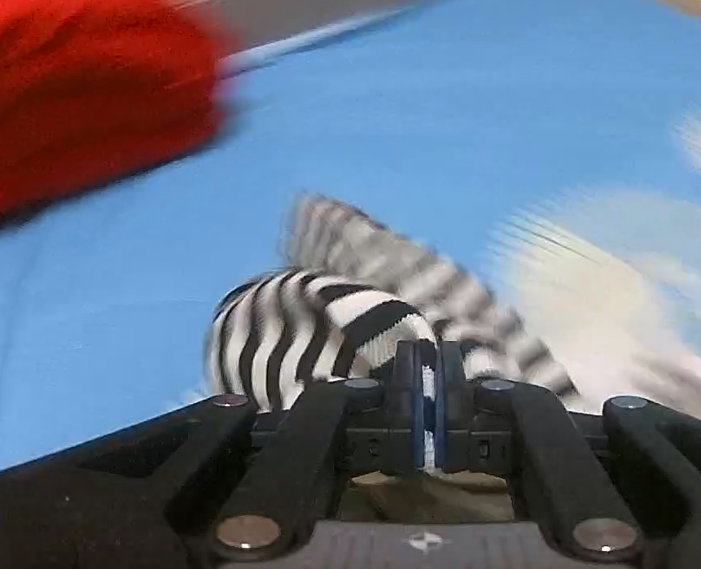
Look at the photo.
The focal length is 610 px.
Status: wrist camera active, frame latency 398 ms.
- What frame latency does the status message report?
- The reported frame latency is 398 ms.
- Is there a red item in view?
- Yes, there is.
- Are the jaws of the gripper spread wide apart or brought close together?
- The jaws of the gripper are brought close together.
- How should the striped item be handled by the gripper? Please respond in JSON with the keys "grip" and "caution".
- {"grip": "Pinch a fold of the fabric firmly between the jaws.", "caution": "Move slowly so that the soft material does not slip or snag."}
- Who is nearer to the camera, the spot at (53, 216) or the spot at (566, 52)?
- The spot at (53, 216)
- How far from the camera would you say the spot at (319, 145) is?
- 60.1 centimetres
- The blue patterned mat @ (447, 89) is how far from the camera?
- 66.8 centimetres
